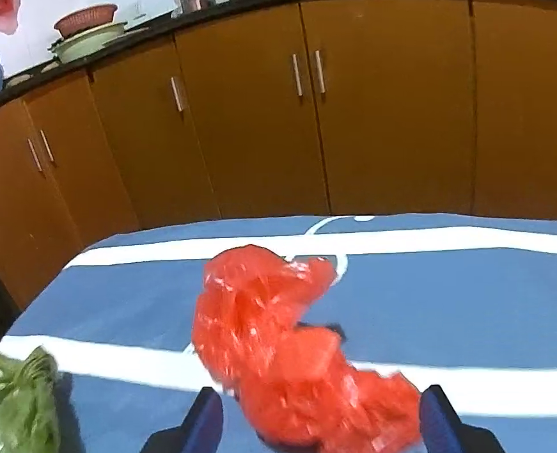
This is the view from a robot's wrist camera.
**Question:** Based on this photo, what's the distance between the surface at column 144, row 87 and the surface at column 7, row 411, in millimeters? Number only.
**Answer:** 1114

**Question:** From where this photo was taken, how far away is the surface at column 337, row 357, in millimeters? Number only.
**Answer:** 153

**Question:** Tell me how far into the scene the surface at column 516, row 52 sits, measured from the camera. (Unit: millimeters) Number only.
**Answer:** 673

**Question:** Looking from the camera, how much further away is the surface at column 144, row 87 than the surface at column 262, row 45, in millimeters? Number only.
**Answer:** 204

